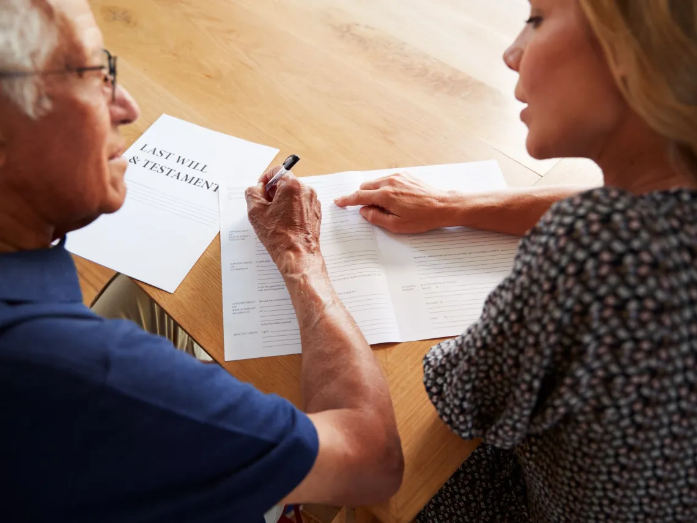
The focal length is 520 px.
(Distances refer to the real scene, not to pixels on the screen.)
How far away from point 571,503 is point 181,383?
516mm

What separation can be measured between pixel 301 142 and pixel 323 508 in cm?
77

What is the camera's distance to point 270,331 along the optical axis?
839 millimetres

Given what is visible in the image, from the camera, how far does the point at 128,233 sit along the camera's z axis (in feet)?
3.13

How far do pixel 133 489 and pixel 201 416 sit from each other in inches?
3.8

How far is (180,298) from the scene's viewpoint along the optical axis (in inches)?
34.4

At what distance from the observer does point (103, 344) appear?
0.55 m

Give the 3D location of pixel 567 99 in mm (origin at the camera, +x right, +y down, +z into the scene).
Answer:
(283, -209, 667)

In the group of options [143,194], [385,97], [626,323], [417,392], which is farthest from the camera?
[385,97]

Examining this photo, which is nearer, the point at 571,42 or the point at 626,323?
the point at 626,323

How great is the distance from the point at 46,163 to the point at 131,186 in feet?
1.26

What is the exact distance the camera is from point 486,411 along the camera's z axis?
69 centimetres

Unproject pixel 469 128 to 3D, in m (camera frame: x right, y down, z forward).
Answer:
(0.27, -0.29, 1.14)

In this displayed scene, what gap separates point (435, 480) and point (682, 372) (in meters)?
0.35

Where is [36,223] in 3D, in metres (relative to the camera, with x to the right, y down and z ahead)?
(-0.42, -0.05, 0.69)

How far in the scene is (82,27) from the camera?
0.67m

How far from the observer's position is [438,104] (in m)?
1.19

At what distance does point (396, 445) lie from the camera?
0.72 metres

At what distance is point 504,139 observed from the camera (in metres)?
1.12

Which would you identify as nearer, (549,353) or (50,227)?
(549,353)

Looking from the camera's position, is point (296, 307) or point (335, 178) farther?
point (335, 178)

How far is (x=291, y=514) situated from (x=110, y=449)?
0.83m

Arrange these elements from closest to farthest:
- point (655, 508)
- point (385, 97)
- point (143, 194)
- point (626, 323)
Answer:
point (626, 323) → point (655, 508) → point (143, 194) → point (385, 97)
